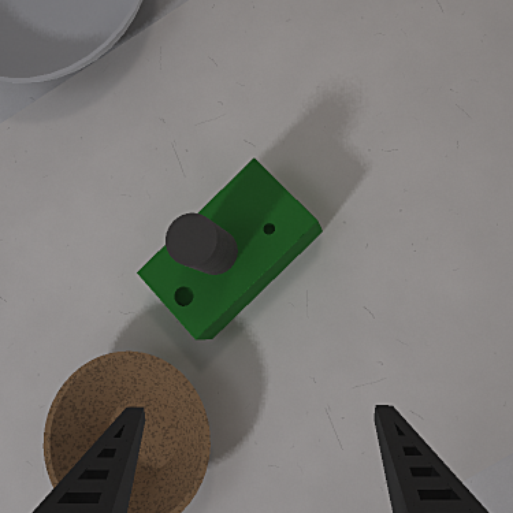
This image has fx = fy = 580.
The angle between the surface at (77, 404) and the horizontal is 52 deg.
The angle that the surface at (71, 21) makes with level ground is 0 deg.
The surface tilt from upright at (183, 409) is 40 deg.
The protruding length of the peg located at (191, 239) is 1.9 in.
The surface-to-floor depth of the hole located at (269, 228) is 0.3 in.
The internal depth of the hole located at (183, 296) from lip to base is 0.3 in.
